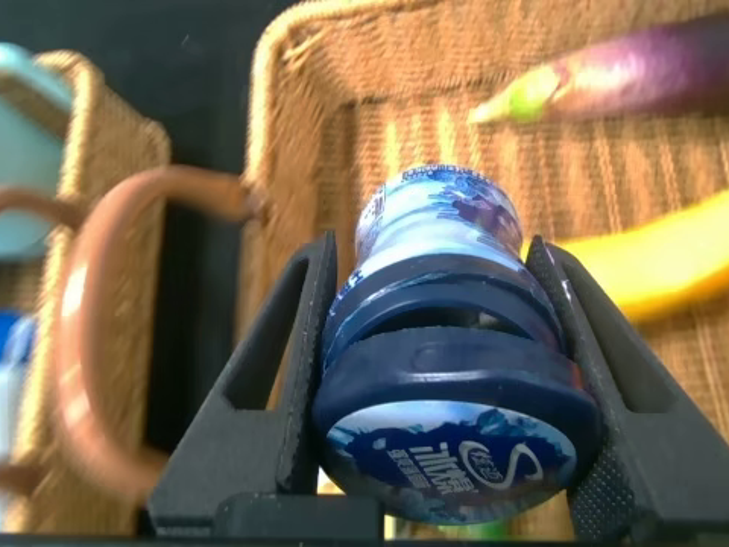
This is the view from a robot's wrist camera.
I'm trying to tell which is farther from the camera, the small blue-and-white lidded tub near (442, 350) or the eggplant near (700, 76). The eggplant.
checking depth order, the point at (372, 377) or the point at (196, 383) nearer the camera? The point at (372, 377).
Determine whether the point at (135, 148) or the point at (225, 506) is closer to the camera. The point at (225, 506).
